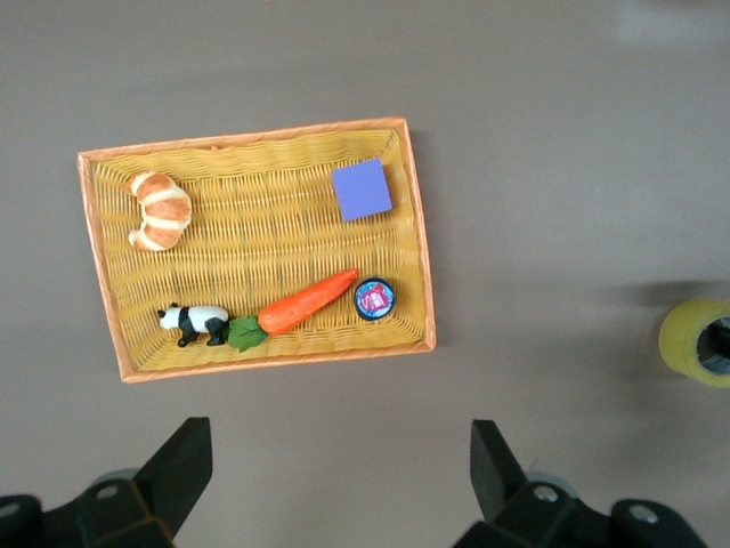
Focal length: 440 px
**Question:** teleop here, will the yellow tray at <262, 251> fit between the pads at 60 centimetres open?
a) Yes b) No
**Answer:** a) Yes

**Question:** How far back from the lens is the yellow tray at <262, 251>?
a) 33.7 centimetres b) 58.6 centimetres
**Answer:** b) 58.6 centimetres

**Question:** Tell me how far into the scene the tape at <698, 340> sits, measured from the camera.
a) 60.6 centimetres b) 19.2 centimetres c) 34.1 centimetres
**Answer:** a) 60.6 centimetres

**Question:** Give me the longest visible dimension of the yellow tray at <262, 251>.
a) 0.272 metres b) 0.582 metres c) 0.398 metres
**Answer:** c) 0.398 metres

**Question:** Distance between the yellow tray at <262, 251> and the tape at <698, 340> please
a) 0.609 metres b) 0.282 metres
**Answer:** a) 0.609 metres

